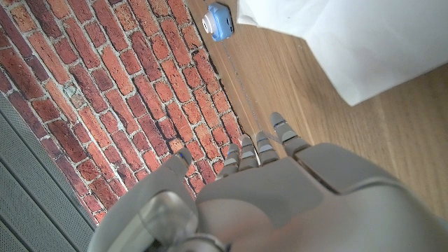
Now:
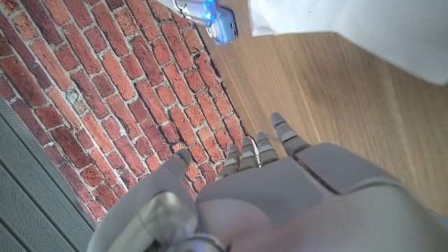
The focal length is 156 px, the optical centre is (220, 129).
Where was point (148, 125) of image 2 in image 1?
[145, 120]
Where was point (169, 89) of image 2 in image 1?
[167, 85]
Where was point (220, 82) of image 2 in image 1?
[218, 79]
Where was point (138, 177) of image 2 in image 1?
[134, 171]
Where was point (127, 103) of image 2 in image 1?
[124, 97]
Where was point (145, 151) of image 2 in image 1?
[142, 146]
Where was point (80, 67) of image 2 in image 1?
[79, 61]
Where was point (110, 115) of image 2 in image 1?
[108, 109]
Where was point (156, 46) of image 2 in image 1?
[155, 42]
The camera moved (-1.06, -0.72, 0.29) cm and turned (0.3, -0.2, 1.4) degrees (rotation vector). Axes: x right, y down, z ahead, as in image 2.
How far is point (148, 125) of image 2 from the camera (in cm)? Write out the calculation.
Match in image 1: (145, 120)
Lens distortion: small
With the camera's turn undone = (145, 120) rotated by (-0.3, 0.2, -1.4) degrees = (146, 123)
Shift in x = 146 - 148 = -2 px, too small to triangulate
Depth ≈ 69.8 cm
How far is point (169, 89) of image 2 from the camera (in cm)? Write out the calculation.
Match in image 1: (167, 85)
Lens distortion: small
With the camera's turn undone = (167, 85) rotated by (-0.3, 0.2, -1.4) degrees = (167, 87)
Shift in x = 167 - 169 = -2 px, too small to triangulate
Depth ≈ 68.3 cm
